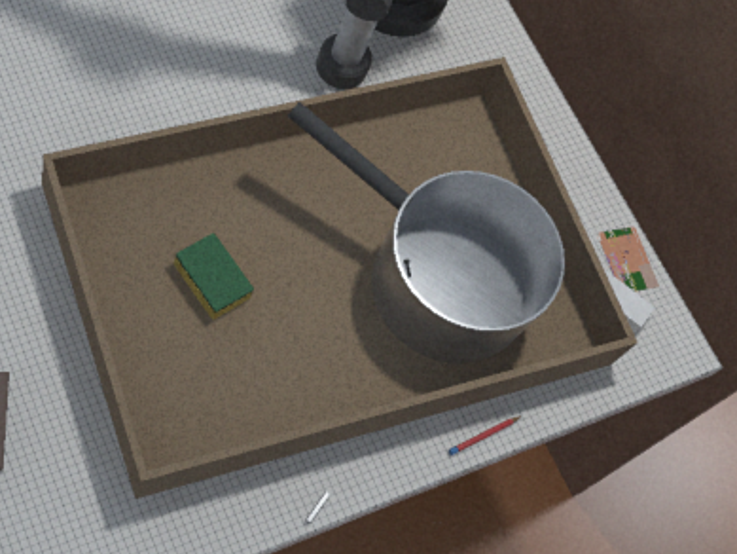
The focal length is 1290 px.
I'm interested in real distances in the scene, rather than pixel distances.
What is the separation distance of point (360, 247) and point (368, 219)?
0.135ft

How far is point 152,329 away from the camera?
4.856 ft

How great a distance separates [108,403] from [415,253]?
1.394ft

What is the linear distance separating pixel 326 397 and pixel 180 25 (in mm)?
530

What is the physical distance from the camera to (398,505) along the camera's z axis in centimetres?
227.5

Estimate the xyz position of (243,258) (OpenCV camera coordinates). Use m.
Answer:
(-0.150, -0.021, 1.545)

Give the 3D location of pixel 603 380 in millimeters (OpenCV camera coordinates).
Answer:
(279, 124, 1598)

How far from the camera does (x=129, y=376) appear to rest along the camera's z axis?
1450mm

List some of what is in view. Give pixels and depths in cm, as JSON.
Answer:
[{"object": "pot", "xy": [455, 257], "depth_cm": 161.1}, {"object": "sponge", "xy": [213, 276], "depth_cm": 149.4}, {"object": "card", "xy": [628, 258], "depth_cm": 167.6}]

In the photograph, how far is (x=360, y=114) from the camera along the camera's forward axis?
164.8cm

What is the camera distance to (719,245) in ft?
5.840

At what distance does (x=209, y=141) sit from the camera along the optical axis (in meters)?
1.562

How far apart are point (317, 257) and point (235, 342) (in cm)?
15.3

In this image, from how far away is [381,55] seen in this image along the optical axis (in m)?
1.717

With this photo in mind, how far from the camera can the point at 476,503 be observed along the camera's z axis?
2312 millimetres
